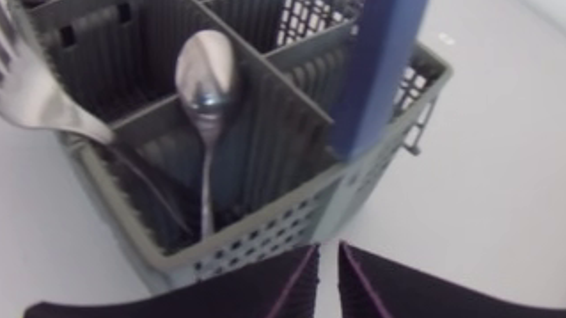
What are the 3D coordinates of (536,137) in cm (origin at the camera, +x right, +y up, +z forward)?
(24.1, 1.9, 33.1)

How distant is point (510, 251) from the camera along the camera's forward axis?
0.25 meters

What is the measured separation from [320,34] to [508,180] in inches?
8.43

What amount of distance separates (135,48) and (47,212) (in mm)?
117

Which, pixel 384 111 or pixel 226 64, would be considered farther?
pixel 226 64

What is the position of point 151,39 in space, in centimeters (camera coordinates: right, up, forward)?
(-8.0, 7.0, 22.7)

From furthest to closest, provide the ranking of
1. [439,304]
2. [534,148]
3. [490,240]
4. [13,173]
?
[534,148]
[490,240]
[13,173]
[439,304]

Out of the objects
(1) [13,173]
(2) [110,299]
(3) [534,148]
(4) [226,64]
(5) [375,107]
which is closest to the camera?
(5) [375,107]

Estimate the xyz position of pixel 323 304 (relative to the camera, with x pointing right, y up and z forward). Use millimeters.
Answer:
(21, -82, 216)

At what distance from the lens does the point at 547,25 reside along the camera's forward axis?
1.630 ft

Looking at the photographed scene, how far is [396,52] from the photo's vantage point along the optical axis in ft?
0.31

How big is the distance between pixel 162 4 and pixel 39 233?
0.505 ft

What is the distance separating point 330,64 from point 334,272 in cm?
11.9

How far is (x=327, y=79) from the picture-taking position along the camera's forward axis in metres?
0.19

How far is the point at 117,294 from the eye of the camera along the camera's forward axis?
0.664 ft

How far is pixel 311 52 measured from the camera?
18.2 cm

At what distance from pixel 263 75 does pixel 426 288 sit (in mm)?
109

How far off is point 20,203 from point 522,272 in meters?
0.34

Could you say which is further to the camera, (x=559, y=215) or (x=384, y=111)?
(x=559, y=215)

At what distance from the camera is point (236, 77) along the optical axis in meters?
0.15

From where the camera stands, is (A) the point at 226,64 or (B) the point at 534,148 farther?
(B) the point at 534,148

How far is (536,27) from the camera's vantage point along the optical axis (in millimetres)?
482

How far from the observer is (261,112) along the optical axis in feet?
0.52
